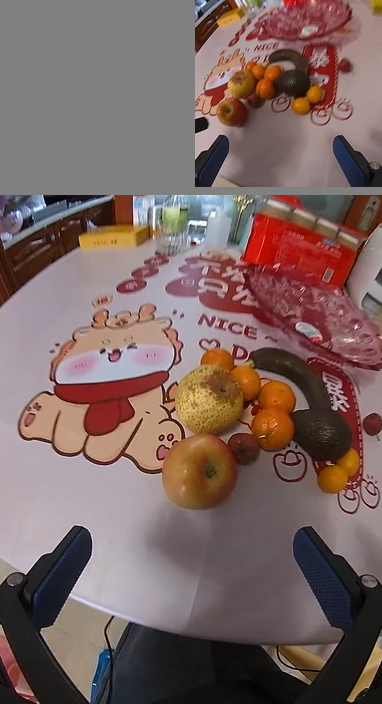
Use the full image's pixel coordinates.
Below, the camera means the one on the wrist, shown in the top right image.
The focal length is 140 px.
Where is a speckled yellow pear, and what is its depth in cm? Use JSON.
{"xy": [241, 84], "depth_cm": 31.7}
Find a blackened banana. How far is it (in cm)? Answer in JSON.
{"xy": [291, 57], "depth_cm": 35.2}
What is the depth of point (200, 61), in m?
0.628
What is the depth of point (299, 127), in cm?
26.8
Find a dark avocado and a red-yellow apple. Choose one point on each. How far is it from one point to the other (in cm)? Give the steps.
Dark avocado: pixel (292, 83), depth ≈ 27.6 cm
Red-yellow apple: pixel (231, 111), depth ≈ 28.3 cm
Offset across the image ≈ 14.0 cm
Depth offset = 28.3 − 27.6 = 0.7 cm
Straight-line distance = √(offset across the image² + depth offset²) = √(14.0² + 0.7²) = 14.0 cm
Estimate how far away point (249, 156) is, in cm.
27.9
